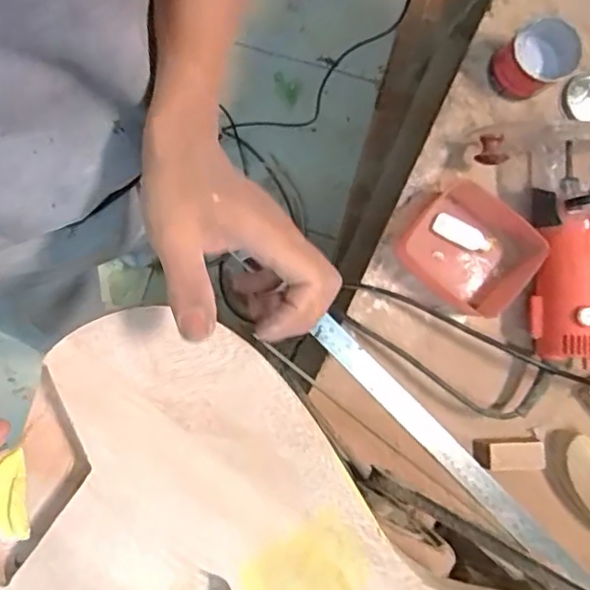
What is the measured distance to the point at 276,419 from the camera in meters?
0.347

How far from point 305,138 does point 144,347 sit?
1.123m

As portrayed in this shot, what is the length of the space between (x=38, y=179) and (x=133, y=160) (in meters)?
0.077

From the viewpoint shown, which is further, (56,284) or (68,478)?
(56,284)

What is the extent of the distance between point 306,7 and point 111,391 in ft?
4.281

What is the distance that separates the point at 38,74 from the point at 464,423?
0.568 metres

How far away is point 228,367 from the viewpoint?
1.129 ft

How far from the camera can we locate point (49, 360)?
1.083 ft

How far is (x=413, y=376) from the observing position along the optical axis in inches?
26.61

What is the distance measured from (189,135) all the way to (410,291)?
0.403 meters

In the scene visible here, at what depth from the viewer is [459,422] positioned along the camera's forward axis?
68.1cm

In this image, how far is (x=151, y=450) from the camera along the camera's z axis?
13.23 inches

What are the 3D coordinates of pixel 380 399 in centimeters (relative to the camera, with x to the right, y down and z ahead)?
(8.9, 11.4, 67.2)

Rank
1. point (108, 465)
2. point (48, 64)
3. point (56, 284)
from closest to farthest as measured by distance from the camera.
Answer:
1. point (48, 64)
2. point (108, 465)
3. point (56, 284)

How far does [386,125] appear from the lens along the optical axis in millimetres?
1384

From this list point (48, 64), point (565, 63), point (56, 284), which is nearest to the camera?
point (48, 64)

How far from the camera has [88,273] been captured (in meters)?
0.582

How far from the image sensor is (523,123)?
69.0 cm

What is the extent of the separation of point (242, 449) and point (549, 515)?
0.500 m

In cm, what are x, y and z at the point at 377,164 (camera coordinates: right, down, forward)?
(18.3, -30.8, 138.0)

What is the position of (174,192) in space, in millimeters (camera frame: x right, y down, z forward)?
(-70, -58, 318)

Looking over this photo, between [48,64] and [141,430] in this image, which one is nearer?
[48,64]

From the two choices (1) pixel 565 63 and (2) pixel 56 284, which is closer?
(2) pixel 56 284
